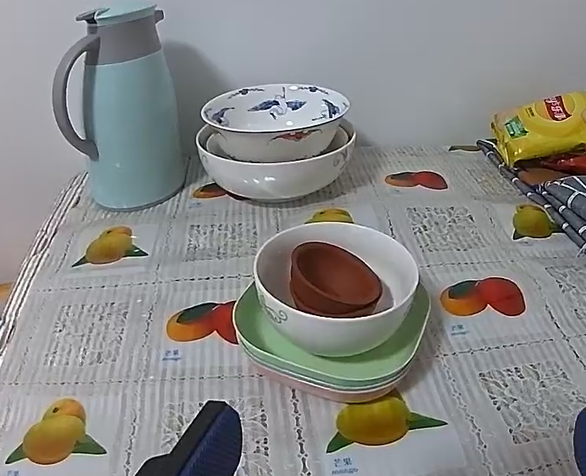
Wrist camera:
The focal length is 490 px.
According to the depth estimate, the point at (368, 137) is 28.7 in from the camera.
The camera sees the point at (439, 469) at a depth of 11.3 in.
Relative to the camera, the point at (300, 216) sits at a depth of 21.3 in.
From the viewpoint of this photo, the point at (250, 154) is 21.4 in away.
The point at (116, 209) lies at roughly 23.1 in from the camera.
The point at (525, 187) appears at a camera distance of 23.7 in.
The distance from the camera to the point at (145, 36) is 20.0 in.
